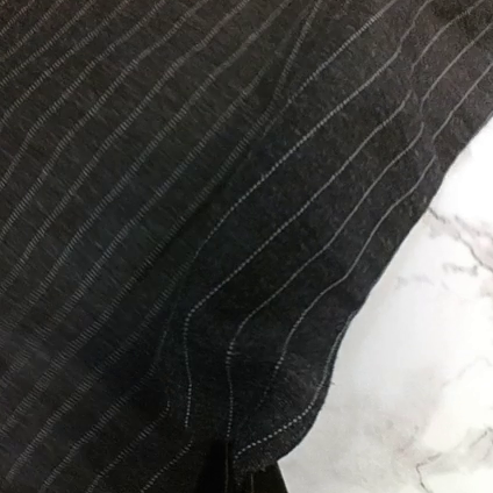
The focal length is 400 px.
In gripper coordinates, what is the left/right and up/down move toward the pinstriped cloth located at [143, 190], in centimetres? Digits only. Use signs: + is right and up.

-2.5, 5.3

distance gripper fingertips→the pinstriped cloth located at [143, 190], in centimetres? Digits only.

7.9

